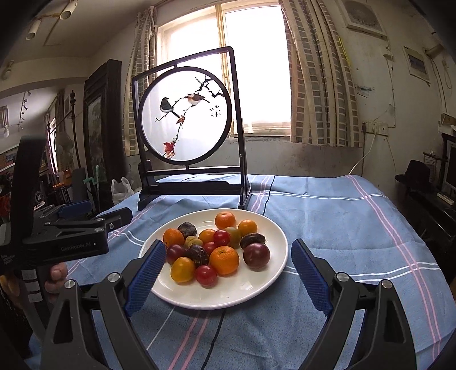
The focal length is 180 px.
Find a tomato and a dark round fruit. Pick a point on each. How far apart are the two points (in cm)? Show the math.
Tomato: pixel (205, 274), depth ≈ 22.5 cm
Dark round fruit: pixel (257, 255), depth ≈ 24.7 cm
Offset across the image ≈ 7.8 cm
Depth offset = 24.7 − 22.5 = 2.2 cm
Total distance = √(offset across the image² + depth offset²) = √(7.8² + 2.2²) = 8.1 cm
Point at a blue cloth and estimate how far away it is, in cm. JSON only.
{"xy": [347, 222], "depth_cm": 33.4}
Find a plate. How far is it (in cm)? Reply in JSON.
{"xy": [235, 289], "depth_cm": 22.2}
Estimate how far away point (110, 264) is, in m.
0.274
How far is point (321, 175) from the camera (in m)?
1.036
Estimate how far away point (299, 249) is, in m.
0.103
